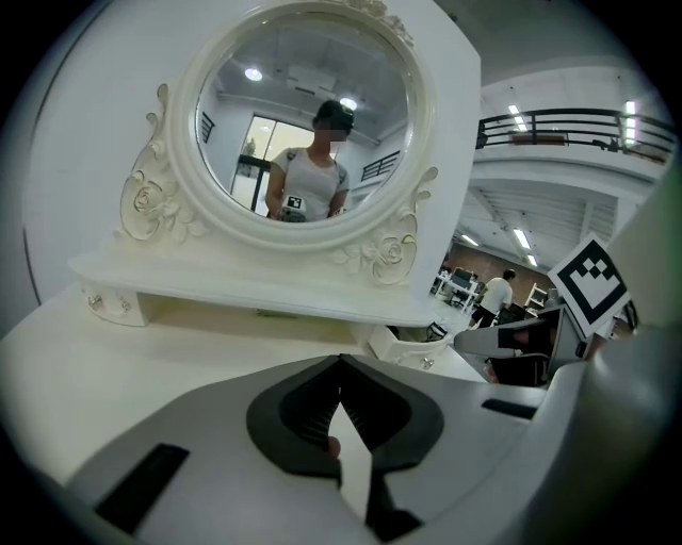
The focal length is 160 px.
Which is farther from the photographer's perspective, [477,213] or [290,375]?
[477,213]

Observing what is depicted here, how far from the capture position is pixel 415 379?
0.235 ft

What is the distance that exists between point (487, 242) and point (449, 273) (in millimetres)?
1351

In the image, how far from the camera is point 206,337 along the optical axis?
201 mm

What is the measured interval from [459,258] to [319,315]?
16.552 feet

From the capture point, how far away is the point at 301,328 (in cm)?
30.9

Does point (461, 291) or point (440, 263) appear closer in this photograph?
point (440, 263)

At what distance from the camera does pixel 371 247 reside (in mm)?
342

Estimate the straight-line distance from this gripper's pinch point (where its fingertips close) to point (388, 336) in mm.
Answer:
168

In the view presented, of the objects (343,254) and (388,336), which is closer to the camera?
(388,336)

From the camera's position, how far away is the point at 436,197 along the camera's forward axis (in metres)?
0.375

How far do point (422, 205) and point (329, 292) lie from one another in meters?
0.313

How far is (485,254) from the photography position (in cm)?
329.2

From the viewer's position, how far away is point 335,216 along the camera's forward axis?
292 millimetres

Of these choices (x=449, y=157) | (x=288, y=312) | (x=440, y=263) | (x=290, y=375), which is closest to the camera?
(x=290, y=375)

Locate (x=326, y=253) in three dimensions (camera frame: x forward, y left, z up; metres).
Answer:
(0.318, 0.025, 0.041)

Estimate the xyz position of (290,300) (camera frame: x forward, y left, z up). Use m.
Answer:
(0.220, 0.069, -0.037)

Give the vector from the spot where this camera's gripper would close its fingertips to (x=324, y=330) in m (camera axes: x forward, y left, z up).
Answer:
(0.216, 0.039, -0.064)

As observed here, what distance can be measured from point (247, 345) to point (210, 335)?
65 millimetres

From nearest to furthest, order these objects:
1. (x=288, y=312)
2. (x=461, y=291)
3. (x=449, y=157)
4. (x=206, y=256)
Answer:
(x=288, y=312), (x=206, y=256), (x=449, y=157), (x=461, y=291)

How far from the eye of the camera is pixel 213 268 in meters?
0.242

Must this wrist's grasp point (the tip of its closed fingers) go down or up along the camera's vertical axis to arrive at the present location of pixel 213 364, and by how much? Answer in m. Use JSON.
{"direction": "down", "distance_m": 0.069}

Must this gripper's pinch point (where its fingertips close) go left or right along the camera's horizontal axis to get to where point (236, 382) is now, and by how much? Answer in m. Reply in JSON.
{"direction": "left", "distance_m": 0.061}

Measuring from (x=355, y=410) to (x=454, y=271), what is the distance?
5.056 meters

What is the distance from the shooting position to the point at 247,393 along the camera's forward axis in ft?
0.188

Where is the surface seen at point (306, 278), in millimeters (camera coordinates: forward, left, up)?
(319, 66, -8)

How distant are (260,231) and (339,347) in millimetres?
253
